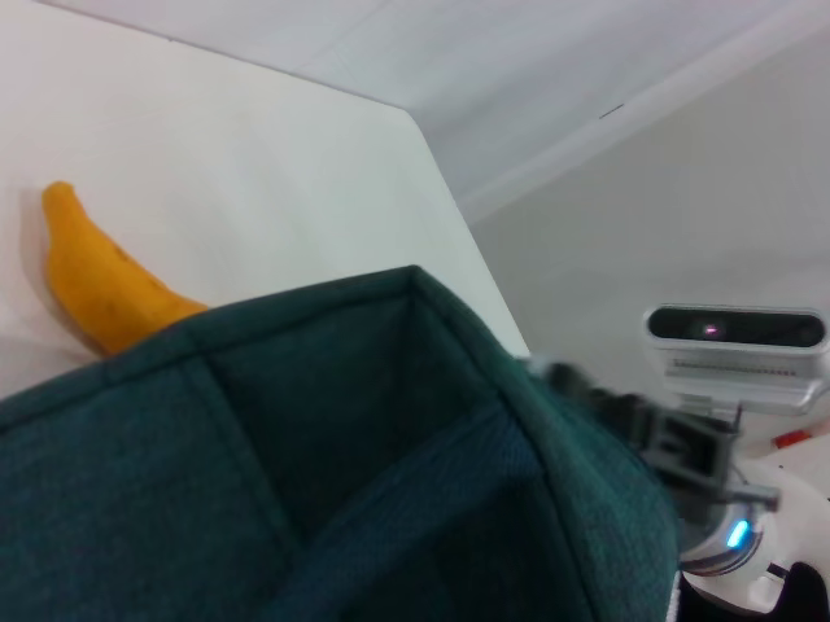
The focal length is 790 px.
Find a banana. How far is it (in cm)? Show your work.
Location: (97, 277)
Edges: (66, 314), (124, 251)
Apparent size = sqrt((124 - 66)^2 + (314 - 251)^2) = 86 px
True size ≈ 3.7 cm
Distance = focal length * true size / apparent size = 790 * 3.7 / 86 = 34.0 cm
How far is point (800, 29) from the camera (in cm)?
134.8
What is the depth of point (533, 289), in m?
1.70
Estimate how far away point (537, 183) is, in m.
1.63
